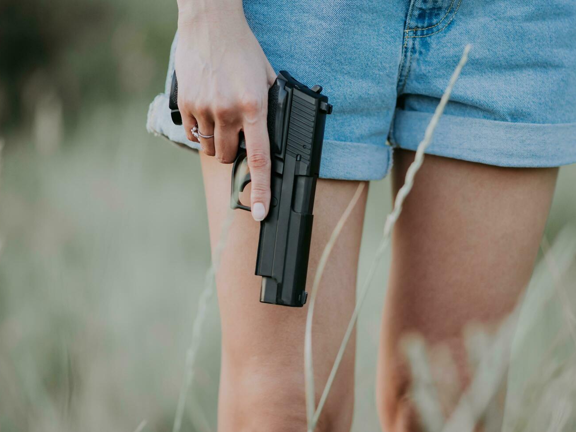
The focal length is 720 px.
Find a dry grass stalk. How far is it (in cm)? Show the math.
Location: (390, 226)
Opposite edges: (311, 422), (467, 44)
Span in pixels = √((467 − 311)² + (422 − 44)²) = 409 px
Real span ≈ 26.4 cm
Depth = focal length × real span ÷ span in pixels = 720 × 26.4 ÷ 409 = 46.5 cm
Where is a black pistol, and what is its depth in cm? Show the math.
Location: (286, 186)
Opposite edges: (281, 71), (284, 303)
Span in pixels = √((284 − 281)² + (303 − 71)²) = 232 px
Real span ≈ 18.7 cm
Depth = focal length × real span ÷ span in pixels = 720 × 18.7 ÷ 232 = 58.0 cm
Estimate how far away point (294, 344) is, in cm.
59.1
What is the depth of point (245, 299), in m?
0.594
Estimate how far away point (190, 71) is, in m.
0.533
